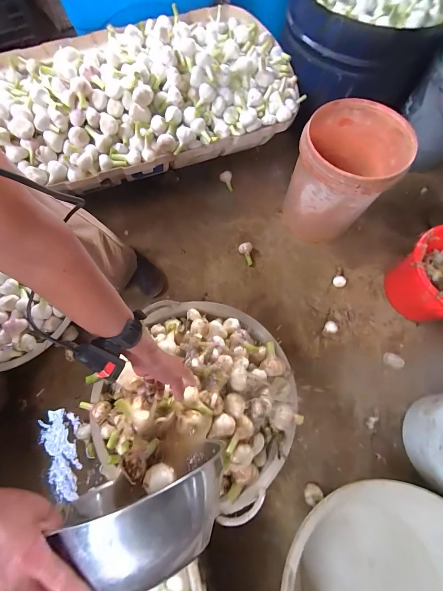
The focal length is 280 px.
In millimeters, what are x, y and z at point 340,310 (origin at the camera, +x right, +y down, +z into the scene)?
(419, 50, 1020)

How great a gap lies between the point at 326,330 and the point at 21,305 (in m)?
0.97

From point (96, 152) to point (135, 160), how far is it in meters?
0.13

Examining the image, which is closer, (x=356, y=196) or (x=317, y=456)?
(x=356, y=196)

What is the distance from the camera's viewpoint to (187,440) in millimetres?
521

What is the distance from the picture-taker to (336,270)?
1.06 m

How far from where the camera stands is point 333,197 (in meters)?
0.84

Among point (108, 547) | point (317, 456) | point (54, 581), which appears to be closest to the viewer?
point (54, 581)

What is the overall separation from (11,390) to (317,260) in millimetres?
1156

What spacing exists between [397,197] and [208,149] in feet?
2.75

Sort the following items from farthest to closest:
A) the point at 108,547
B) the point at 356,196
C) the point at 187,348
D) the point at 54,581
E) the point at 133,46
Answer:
1. the point at 133,46
2. the point at 356,196
3. the point at 187,348
4. the point at 108,547
5. the point at 54,581

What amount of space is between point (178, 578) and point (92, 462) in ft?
1.41

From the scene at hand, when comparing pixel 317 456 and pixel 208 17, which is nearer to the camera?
pixel 317 456

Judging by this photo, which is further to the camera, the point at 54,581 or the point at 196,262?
the point at 196,262

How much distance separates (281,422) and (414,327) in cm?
64.9

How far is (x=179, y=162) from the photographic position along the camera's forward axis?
100.7cm

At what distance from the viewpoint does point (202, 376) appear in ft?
2.14

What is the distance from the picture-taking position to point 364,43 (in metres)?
0.87

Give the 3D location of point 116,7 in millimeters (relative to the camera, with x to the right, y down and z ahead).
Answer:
(-418, -1152, 1036)

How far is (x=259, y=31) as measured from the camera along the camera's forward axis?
1009 mm

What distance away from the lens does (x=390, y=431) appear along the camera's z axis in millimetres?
919

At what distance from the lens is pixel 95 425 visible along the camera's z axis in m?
0.73

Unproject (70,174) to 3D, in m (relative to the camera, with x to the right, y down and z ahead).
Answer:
(-0.483, -0.387, 0.844)
